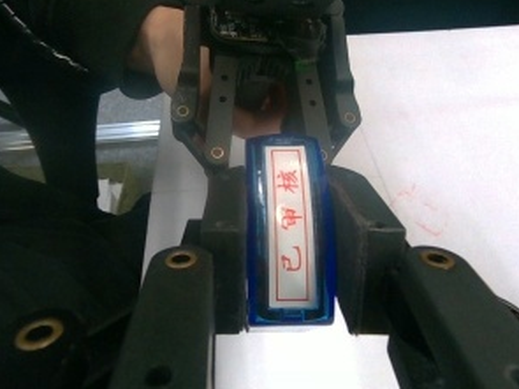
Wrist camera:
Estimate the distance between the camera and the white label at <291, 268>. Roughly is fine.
Its depth is about 3 in.
